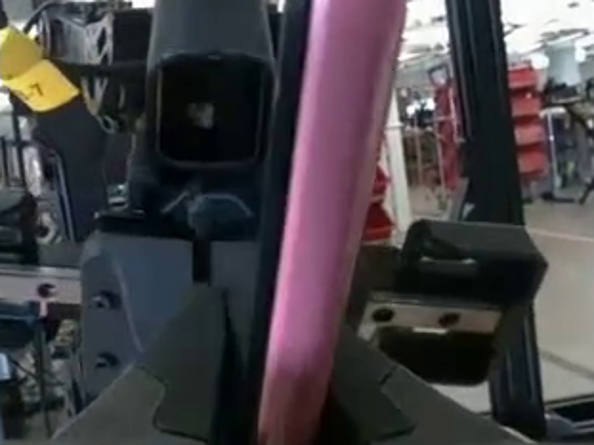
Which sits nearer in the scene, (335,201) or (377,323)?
(335,201)

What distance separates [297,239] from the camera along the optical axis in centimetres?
6.4

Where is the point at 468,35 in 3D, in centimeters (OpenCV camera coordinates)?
(14.6, -16.3, 56.7)

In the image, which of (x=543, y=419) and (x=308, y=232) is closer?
(x=308, y=232)

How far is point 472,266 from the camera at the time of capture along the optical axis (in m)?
0.195

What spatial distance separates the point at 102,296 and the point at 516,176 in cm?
48.2

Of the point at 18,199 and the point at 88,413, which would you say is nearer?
the point at 88,413

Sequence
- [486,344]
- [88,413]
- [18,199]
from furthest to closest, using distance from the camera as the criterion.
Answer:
[486,344] > [18,199] > [88,413]

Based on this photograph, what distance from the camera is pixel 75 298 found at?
0.183 meters

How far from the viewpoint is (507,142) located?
576 millimetres

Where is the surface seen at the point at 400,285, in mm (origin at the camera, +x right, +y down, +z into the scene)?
(30, 19, 194)

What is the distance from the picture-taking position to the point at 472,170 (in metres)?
0.579

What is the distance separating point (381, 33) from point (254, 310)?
3.1 centimetres

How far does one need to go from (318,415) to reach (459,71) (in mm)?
543

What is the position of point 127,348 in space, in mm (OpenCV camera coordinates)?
(-49, 36, 173)

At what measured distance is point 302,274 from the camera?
6.5cm

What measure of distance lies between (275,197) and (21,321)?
0.152 m

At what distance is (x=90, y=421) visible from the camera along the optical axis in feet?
0.193

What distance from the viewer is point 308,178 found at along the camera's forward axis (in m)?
0.062

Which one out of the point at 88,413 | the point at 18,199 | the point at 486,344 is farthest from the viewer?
the point at 486,344

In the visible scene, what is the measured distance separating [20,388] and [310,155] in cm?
272.2

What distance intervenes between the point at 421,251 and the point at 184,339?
4.92 inches

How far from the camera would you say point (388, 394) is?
0.231ft
